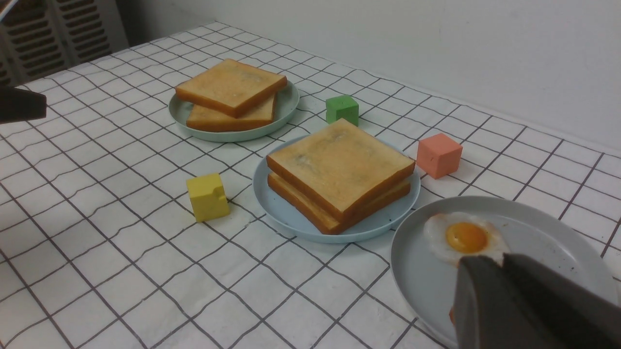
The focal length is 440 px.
**Which horizontal direction does the light blue plate at [384, 219] take toward the grey plate at [540, 238] in this image, right or left?**
right

**Given that the grey plate at [540, 238] won't move, must the pink cube at [438, 156] go left or right to reach it?**
right

**Quick one: in the image, is the pink cube at [438, 156] down or up from the grey plate at [540, 238]?**
up

**To drag the light blue plate at [384, 219] across to the pink cube at [438, 156], does it go up or down in the image?**
up

**In terms of width, is the pink cube at [438, 156] smaller than 3 centimetres? Return a boolean.**
False

